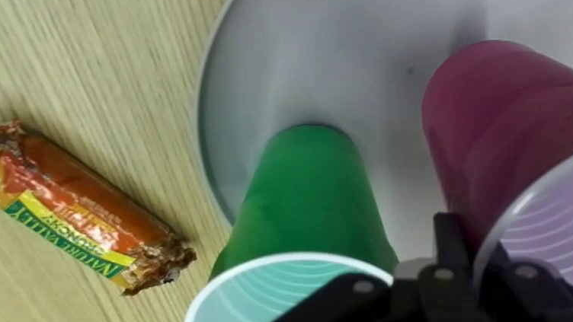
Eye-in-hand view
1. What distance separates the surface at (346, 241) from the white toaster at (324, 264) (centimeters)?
not visible
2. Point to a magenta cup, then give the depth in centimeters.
(520, 105), 15.1 cm
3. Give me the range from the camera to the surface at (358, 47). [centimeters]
27.4
